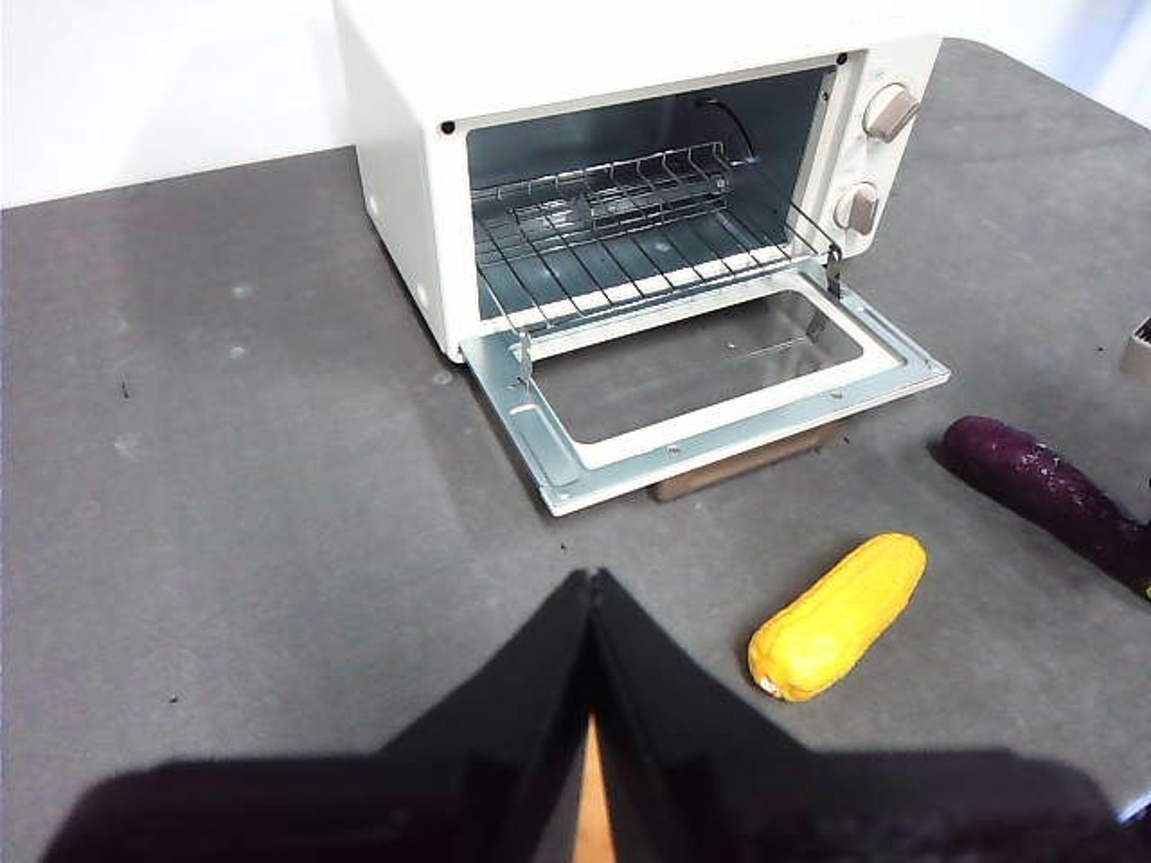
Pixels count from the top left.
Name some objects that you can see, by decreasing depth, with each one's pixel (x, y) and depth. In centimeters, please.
- white toaster oven: [633, 238], 68.3 cm
- purple eggplant: [1002, 461], 51.6 cm
- brown wooden block: [682, 484], 51.5 cm
- yellow squash: [813, 642], 40.9 cm

